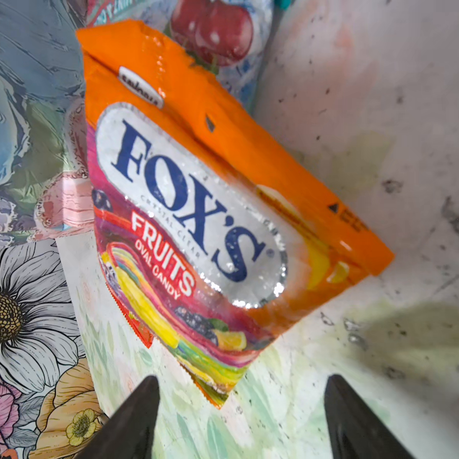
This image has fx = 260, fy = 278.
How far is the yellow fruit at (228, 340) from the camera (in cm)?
10.8
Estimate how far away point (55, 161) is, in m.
0.18
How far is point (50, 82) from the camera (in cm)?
17.9
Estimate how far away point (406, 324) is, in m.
0.08
